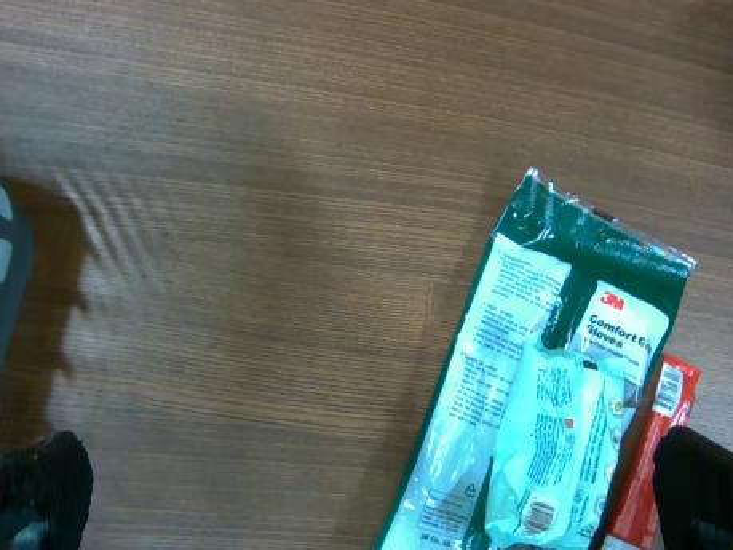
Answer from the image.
The spot at [96, 414] sits 11.7 inches from the camera.
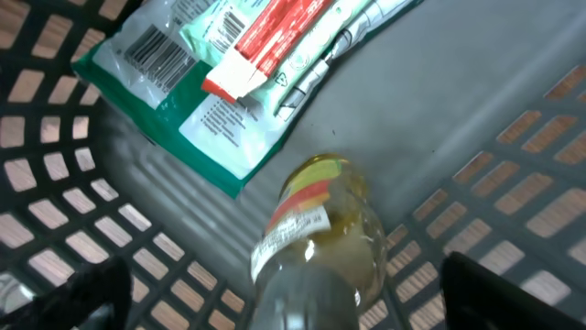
The spot at [392, 256] sits 7.8 inches from the camera.
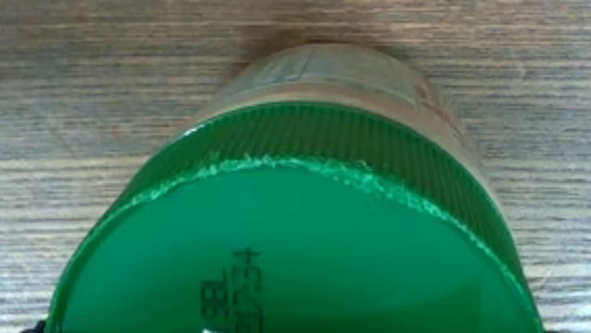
The spot at [381, 113] sits 4.0 inches from the camera.
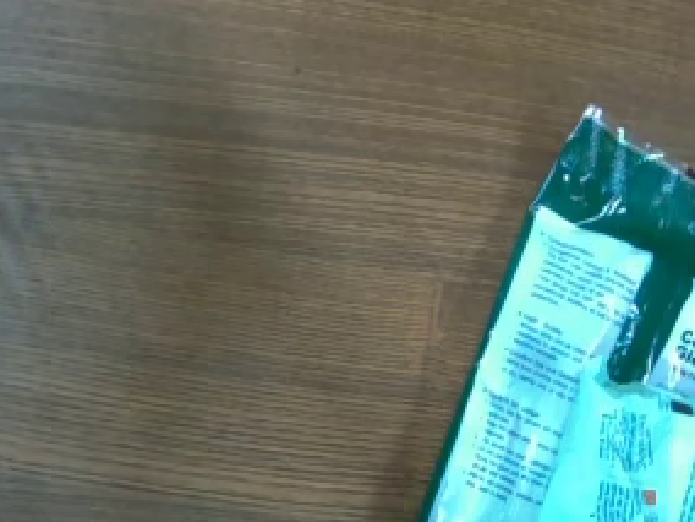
The spot at [312, 265] sits 12.6 inches from the camera.
